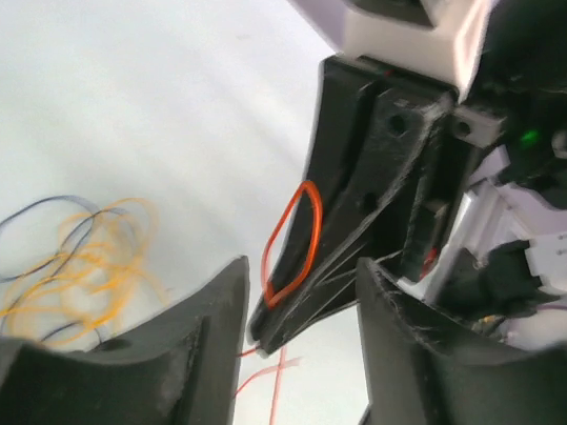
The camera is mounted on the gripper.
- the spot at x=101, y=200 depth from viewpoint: 42.3 cm
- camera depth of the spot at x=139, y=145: 47.1 cm
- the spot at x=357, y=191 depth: 17.3 cm
